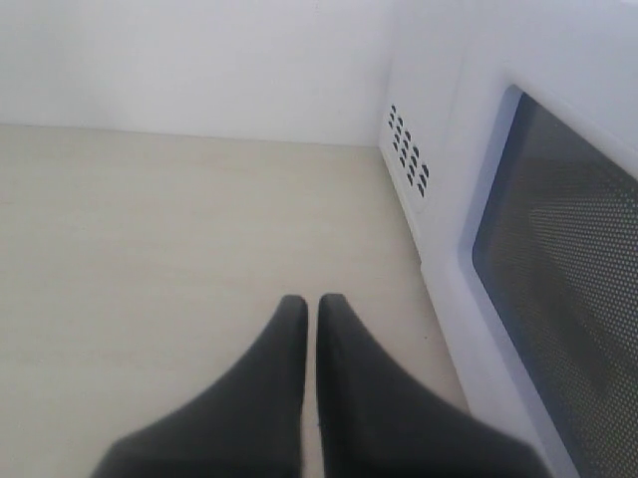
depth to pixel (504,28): 305 millimetres.
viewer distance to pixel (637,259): 205 millimetres.
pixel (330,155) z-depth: 645 millimetres.
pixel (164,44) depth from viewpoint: 567 millimetres.
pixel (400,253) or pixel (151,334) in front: Pixel (151,334).
